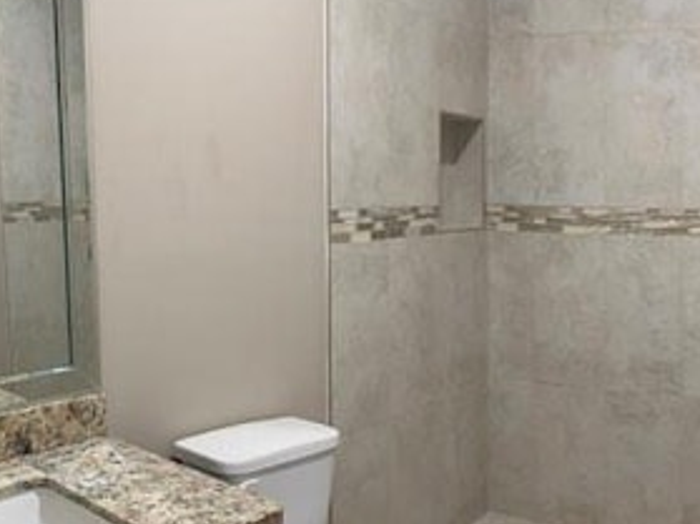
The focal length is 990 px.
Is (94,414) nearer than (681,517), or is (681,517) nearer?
(94,414)

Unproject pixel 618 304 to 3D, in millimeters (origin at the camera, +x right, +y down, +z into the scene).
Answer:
(942, 148, 3377)

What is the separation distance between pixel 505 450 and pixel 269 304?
4.80 ft

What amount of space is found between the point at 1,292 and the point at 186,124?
551mm

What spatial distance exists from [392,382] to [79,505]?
4.49 feet

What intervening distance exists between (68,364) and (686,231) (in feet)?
6.79

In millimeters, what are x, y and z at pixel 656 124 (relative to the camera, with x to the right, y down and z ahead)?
(1042, -473, 3290)

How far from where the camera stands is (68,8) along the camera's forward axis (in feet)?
6.92

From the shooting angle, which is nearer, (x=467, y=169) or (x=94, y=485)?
(x=94, y=485)

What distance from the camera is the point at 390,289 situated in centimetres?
299

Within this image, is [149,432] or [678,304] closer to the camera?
[149,432]

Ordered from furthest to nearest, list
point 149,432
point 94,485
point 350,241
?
point 350,241 → point 149,432 → point 94,485

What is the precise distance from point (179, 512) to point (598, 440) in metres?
2.15

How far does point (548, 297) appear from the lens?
11.5 feet

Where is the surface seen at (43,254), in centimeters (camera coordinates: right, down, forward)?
(-60, -1, 212)

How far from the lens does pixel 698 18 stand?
3216mm

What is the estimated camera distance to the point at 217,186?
2.40m

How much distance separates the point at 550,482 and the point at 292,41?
1.88 m

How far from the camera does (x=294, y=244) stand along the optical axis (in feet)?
8.55

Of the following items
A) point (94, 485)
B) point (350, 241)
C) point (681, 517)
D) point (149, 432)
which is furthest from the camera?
point (681, 517)

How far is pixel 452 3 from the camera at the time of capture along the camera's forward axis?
10.8 feet

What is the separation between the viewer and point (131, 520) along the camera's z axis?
164 centimetres

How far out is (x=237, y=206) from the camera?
2.45 m
